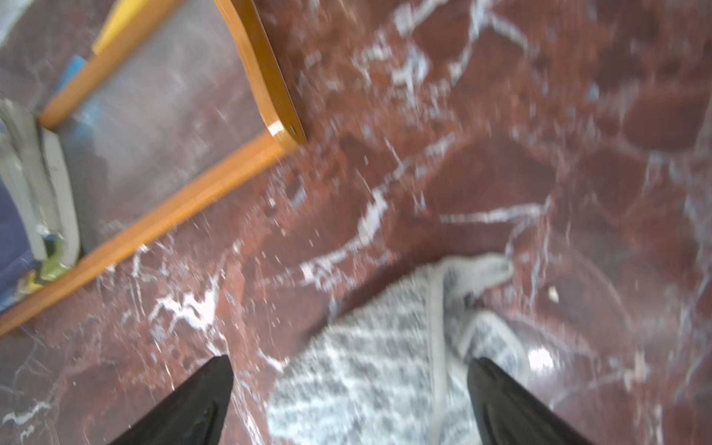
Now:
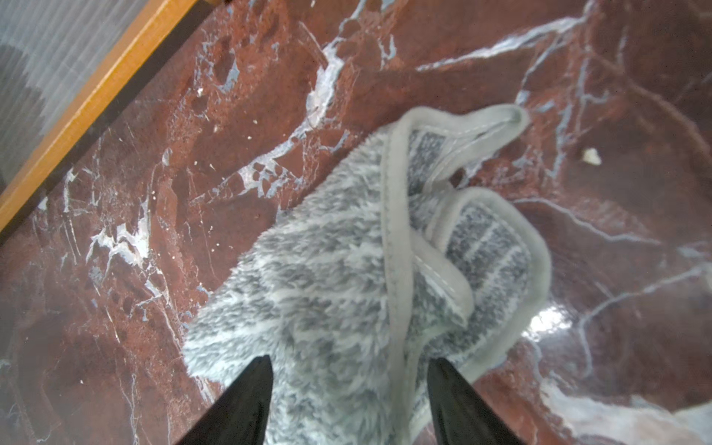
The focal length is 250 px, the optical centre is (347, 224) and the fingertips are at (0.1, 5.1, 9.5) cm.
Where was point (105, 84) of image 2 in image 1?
[203, 197]
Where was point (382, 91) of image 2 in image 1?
[415, 229]
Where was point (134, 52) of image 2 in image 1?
[230, 179]
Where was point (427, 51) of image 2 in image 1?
[447, 209]
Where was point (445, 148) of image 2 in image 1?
[460, 280]
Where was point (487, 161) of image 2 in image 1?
[487, 288]
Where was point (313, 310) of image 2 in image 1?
[379, 396]
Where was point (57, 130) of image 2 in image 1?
[150, 222]
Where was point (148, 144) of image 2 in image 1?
[222, 233]
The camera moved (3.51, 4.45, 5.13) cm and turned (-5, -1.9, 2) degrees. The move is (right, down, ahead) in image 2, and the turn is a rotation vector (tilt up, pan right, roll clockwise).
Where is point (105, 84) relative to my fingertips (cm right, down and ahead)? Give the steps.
In image 1: (203, 197)
Lens distortion: small
With the camera's turn undone = (203, 197) rotated by (5, 1.9, -2) degrees = (211, 180)
Disparity in x = 211 - 105 = 106 px
Pixels from centre = 211 - 347 = -136 px
Depth = (focal length * move right - pixels from centre * move ahead) / disparity = (250 * 3.51 - (-136) * 5.13) / 106 = (877.5 - (-697.68)) / 106 = 1575.18 / 106 = 14.9 cm
Right of the camera: about -14.5 cm
Down from the camera: about -7.8 cm
Offset = (right, down, depth) - fingertips = (-14.5, -7.8, 14.9) - (0.1, 5.1, 9.5) = (-14.6, -12.9, 5.4) cm
Between the fingers? no
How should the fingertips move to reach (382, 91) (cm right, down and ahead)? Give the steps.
In image 1: (415, 229)
Lens distortion: small, but non-square pixels can throw off triangulation
Depth: about 11.7 cm
Right of the camera: about 1.6 cm
Down from the camera: about -5.8 cm
Offset = (right, down, depth) - fingertips = (1.6, -5.8, 11.7) - (0.1, 5.1, 9.5) = (1.5, -10.9, 2.2) cm
Between the fingers? no
